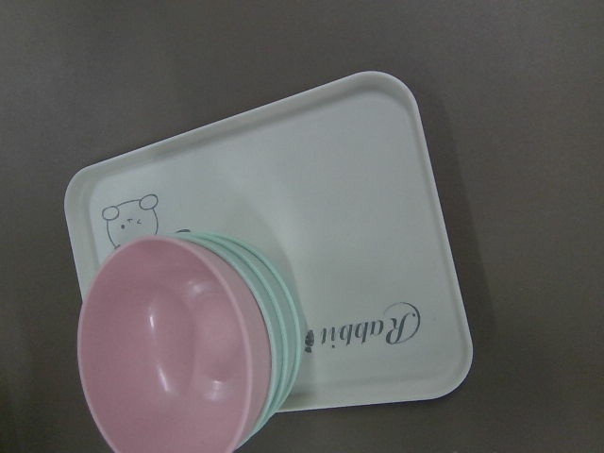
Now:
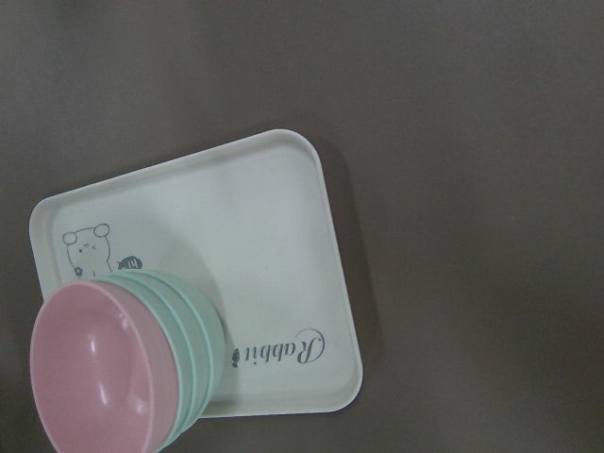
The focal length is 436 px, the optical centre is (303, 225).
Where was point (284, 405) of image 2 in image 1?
[371, 394]
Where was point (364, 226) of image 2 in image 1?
[469, 180]
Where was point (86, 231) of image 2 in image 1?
[130, 204]
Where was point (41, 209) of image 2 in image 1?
[78, 181]
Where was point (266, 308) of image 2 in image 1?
[348, 281]
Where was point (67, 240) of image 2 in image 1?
[107, 215]
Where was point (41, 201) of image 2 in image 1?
[79, 171]
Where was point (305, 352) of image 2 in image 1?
[395, 331]
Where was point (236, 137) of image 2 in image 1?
[312, 87]
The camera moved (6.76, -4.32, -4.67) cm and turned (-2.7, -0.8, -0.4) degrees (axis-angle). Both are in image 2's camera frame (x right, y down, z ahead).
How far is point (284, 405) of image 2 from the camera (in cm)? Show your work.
Match in image 1: (371, 394)
Lens distortion: small
Corrected for the turn = (371, 394) rotated by (2.7, 0.8, 0.4) degrees = (375, 372)
Disparity in x = 375 - 284 = 91 px
Pixels from centre = 375 - 303 = 72 px
Depth = (focal length × move right - pixels from centre × move ahead) / disparity = (436 × 6.76 - 72 × (-4.67)) / 91 = (2947.36 - (-336.24)) / 91 = 3283.6 / 91 = 36.1 cm
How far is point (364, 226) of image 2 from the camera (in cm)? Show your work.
Match in image 1: (469, 180)
Lens distortion: small
Corrected for the turn = (469, 180) rotated by (2.7, 0.8, 0.4) degrees = (477, 160)
Disparity in x = 477 - 364 = 113 px
Pixels from centre = 477 - 303 = 174 px
Depth = (focal length × move right - pixels from centre × move ahead) / disparity = (436 × 6.76 - 174 × (-4.67)) / 113 = (2947.36 - (-812.58)) / 113 = 3759.94 / 113 = 33.3 cm
